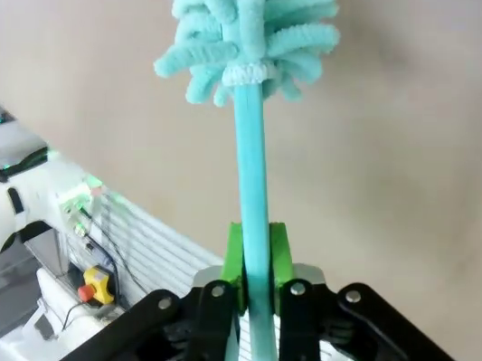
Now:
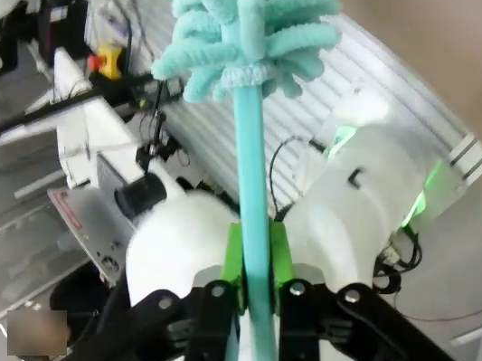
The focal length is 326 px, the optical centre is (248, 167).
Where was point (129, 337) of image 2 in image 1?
on the gripper
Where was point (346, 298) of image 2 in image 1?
on the gripper
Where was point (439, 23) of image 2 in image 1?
[449, 327]
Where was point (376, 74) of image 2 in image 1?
hidden
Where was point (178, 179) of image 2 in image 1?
out of view
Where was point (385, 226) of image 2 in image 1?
out of view
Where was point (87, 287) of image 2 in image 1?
out of view
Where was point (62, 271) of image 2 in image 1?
out of view
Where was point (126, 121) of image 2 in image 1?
hidden
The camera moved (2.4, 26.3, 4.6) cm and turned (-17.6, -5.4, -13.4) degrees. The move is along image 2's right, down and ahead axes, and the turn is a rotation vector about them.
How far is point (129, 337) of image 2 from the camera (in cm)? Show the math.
Match in image 1: it moves with the camera, so can't triangulate
Estimated depth ≈ 8.3 cm
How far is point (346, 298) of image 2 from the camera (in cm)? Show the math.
Match in image 1: it moves with the camera, so can't triangulate
Estimated depth ≈ 9.6 cm
